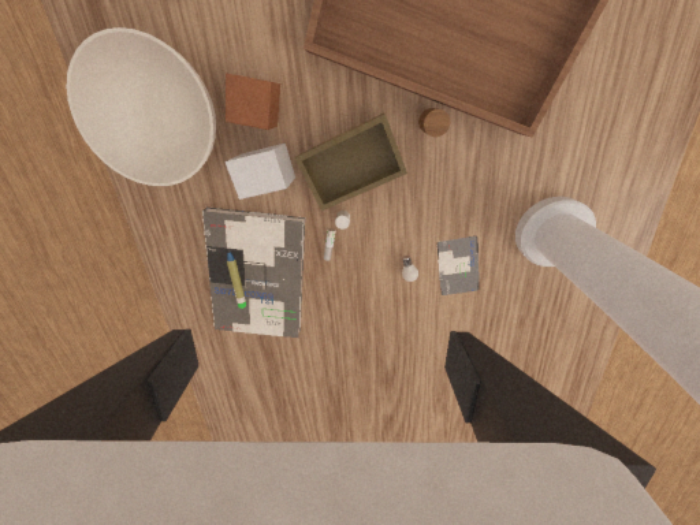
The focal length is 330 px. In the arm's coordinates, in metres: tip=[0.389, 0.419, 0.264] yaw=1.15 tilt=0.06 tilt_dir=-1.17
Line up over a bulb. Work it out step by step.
Bulb: at (409, 270)
Where the gripper would land: (350, 175)
Gap right in the picture ≈ 0.081 m
Gap up in the picture ≈ -0.120 m
Picture right, in the arm's axes = (cos(yaw), sin(yaw)) = (cos(1.15), sin(1.15)) = (0.408, 0.913)
Picture up, in the arm's axes = (-sin(yaw), cos(yaw)) = (-0.913, 0.408)
Move = gap right * picture right + gap up * picture up = 0.081 * (0.408, 0.913) + (-0.120) * (-0.913, 0.408) = (0.143, 0.025) m
Target = tip + move = (0.389, 0.419) + (0.143, 0.025) = (0.532, 0.444) m
Length of the move = sqrt(0.143^2 + 0.025^2) = 0.145 m
Already lined up (within 0.02 m)? 0.145 >= 0.02, so no
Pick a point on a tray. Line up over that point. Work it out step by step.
Tray: at (352, 163)
Where the gripper would land: (350, 175)
Gap right in the picture ≈ 0.001 m
Gap up in the picture ≈ 0.015 m
Picture right, in the arm's axes = (cos(yaw), sin(yaw)) = (cos(1.15), sin(1.15)) = (0.408, 0.913)
Picture up, in the arm's axes = (-sin(yaw), cos(yaw)) = (-0.913, 0.408)
Move = gap right * picture right + gap up * picture up = 0.001 * (0.408, 0.913) + 0.015 * (-0.913, 0.408) = (-0.013, 0.007) m
Target = tip + move = (0.389, 0.419) + (-0.013, 0.007) = (0.376, 0.426) m
Length of the move = sqrt((-0.013)^2 + 0.007^2) = 0.015 m
Already lined up (within 0.02 m)? 0.015 < 0.02, so yes
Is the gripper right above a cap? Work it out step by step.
Cap: at (342, 219)
Where the gripper would land: (350, 175)
Gap right in the picture ≈ -0.009 m
Gap up in the picture ≈ -0.050 m
Picture right, in the arm's axes = (cos(yaw), sin(yaw)) = (cos(1.15), sin(1.15)) = (0.408, 0.913)
Picture up, in the arm's axes = (-sin(yaw), cos(yaw)) = (-0.913, 0.408)
Move = gap right * picture right + gap up * picture up = -0.009 * (0.408, 0.913) + (-0.050) * (-0.913, 0.408) = (0.042, -0.029) m
Target = tip + move = (0.389, 0.419) + (0.042, -0.029) = (0.431, 0.390) m
Length of the move = sqrt(0.042^2 + (-0.029)^2) = 0.051 m
Lined up (within 0.02 m)? 0.051 >= 0.02, so no
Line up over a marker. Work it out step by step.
Marker: at (235, 280)
Where the gripper would land: (350, 175)
Gap right in the picture ≈ -0.154 m
Gap up in the picture ≈ -0.140 m
Picture right, in the arm's axes = (cos(yaw), sin(yaw)) = (cos(1.15), sin(1.15)) = (0.408, 0.913)
Picture up, in the arm's axes = (-sin(yaw), cos(yaw)) = (-0.913, 0.408)
Move = gap right * picture right + gap up * picture up = -0.154 * (0.408, 0.913) + (-0.140) * (-0.913, 0.408) = (0.065, -0.198) m
Target = tip + move = (0.389, 0.419) + (0.065, -0.198) = (0.454, 0.221) m
Length of the move = sqrt(0.065^2 + (-0.198)^2) = 0.208 m
Already lined up (within 0.02 m)? 0.208 >= 0.02, so no
